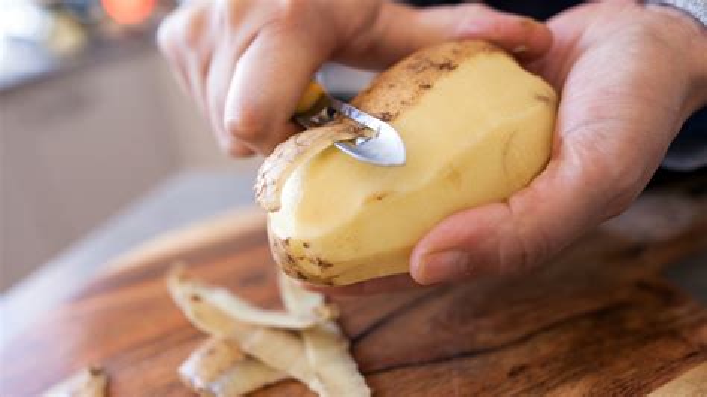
<question>Answer this for the image: pixel <203, 17> closer to the camera than the potato at <439, 176>?</question>
<answer>no</answer>
<question>Answer this for the image: pixel <657, 293> closer to the camera than the potato peel at <294, 158>?</question>
<answer>no</answer>
<question>Answer this for the image: the vegetable peeler at <358, 147> closer to the camera than pixel <592, 257>?</question>
<answer>yes</answer>
<question>Need depth of pixel <455, 166> from the camera. Give it in millimeters.</question>
<answer>356 mm</answer>
